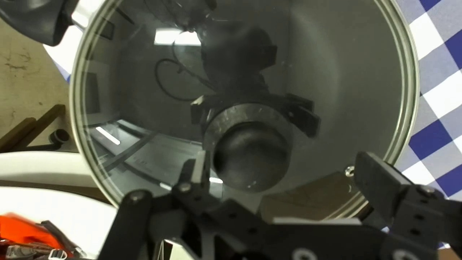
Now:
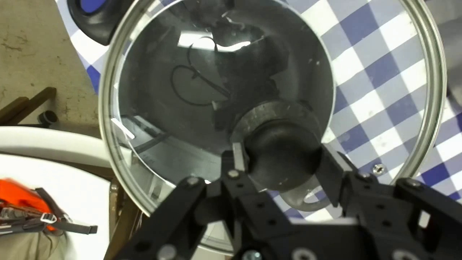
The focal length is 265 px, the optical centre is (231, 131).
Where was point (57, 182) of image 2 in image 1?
[64, 213]
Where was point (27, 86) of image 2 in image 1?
[36, 105]
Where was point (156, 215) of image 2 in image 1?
on the gripper
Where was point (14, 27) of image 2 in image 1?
[16, 46]
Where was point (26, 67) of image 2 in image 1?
[32, 86]
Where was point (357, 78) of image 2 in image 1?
[434, 57]
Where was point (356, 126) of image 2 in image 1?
[433, 123]
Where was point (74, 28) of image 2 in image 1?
hidden
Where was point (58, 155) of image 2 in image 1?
[67, 179]
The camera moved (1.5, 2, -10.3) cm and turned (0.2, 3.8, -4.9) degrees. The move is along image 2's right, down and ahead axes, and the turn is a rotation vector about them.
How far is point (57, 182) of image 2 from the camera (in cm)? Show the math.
In image 1: (64, 213)
Lens distortion: small
Corrected for the turn = (64, 213) rotated by (-0.2, -3.8, 4.9) degrees = (31, 202)
Shift in x = 31 - 57 = -26 px
Pixels from centre = 31 - 231 = -200 px
Depth = (focal length × move right - pixels from centre × move ahead) / shift = (265 × 1.5 - (-200) × (-10.3)) / (-26) = (397.5 - 2060) / (-26) = -1662.5 / (-26) = 63.9 cm
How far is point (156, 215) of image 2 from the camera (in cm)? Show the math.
In image 1: it moves with the camera, so can't triangulate
Depth ≈ 9.7 cm
